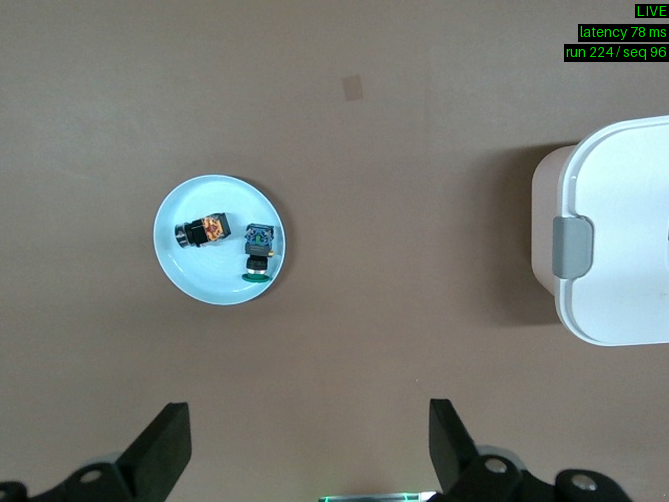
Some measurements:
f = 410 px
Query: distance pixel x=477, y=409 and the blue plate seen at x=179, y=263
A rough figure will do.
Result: The actual distance between pixel x=477, y=409 and the blue plate seen at x=179, y=263 is close to 502 mm.
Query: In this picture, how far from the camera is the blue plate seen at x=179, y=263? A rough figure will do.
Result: In camera coordinates, the blue plate seen at x=179, y=263 has a depth of 583 mm.
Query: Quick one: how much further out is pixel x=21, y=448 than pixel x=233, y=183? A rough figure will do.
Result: Compared with pixel x=233, y=183, pixel x=21, y=448 is farther from the lens by 116 mm.
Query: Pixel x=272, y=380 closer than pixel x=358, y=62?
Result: No
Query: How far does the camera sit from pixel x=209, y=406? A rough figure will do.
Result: The camera's distance to pixel x=209, y=406 comes out to 640 mm.
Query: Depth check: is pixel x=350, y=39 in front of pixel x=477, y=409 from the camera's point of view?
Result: Yes
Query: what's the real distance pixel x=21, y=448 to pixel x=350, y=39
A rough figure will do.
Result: Taking depth into account, pixel x=21, y=448 and pixel x=350, y=39 are 820 mm apart.
